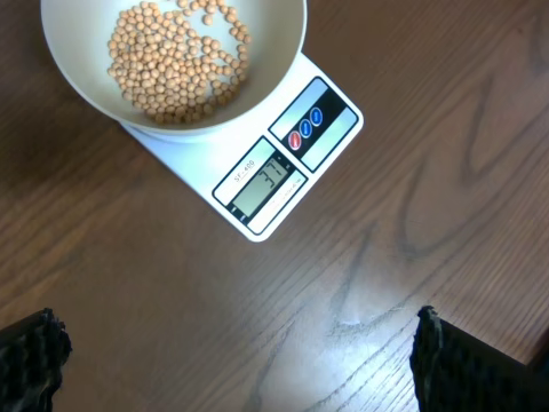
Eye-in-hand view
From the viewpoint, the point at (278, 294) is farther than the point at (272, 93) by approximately 99mm.
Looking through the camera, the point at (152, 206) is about 316mm away.
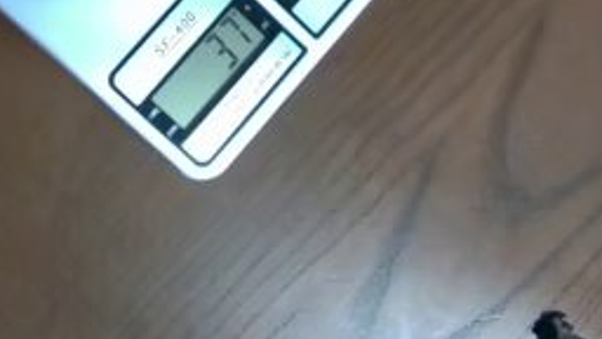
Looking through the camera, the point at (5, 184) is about 307mm away.
